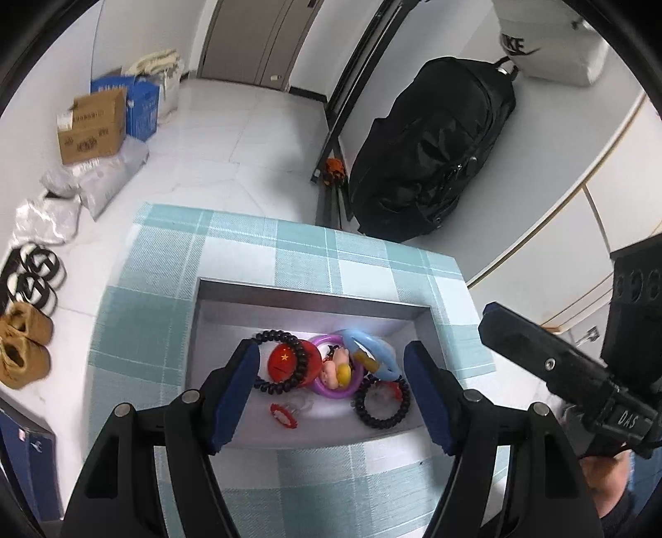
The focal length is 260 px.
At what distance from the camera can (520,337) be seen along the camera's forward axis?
87 millimetres

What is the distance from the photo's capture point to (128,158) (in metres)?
0.640

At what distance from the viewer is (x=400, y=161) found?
0.421 m

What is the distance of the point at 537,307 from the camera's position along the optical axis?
64.3 centimetres

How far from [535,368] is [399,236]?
467 mm

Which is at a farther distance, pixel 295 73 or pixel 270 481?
pixel 295 73

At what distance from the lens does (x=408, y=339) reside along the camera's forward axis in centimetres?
22.0

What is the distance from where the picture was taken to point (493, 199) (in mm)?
390

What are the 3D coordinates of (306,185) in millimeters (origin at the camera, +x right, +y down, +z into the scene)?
(-105, -427, 1063)

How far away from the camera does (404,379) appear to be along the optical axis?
20.6cm

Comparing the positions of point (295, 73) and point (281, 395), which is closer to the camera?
point (281, 395)

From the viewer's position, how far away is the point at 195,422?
6.1cm

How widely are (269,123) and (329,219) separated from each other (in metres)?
0.892

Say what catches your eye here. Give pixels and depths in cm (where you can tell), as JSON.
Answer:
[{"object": "small doll charm", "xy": [337, 372], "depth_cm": 18.1}, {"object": "shallow grey box", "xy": [314, 296], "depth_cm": 17.1}, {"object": "light blue ring", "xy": [372, 351]}, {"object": "black coil band", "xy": [303, 360]}, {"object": "purple ring", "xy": [331, 391]}, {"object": "red clip", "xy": [283, 416], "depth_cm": 16.4}]

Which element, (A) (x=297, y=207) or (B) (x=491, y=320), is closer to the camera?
(B) (x=491, y=320)

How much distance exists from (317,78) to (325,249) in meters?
2.262

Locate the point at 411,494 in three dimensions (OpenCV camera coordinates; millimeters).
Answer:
(71, 187, 158)

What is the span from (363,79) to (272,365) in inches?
36.77
